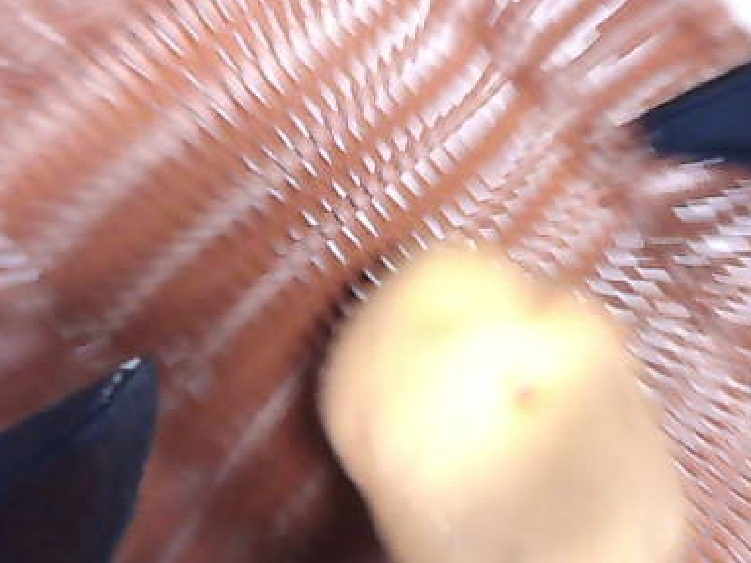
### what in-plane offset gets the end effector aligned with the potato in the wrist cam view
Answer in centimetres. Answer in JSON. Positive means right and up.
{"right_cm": 0.7, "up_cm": -4.1}

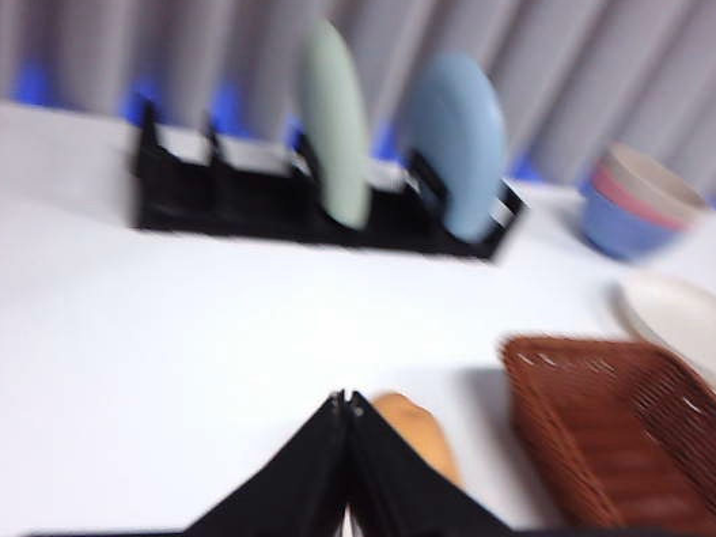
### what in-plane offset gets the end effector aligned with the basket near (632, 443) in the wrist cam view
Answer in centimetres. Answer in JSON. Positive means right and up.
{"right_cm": 23.2, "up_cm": -22.3}

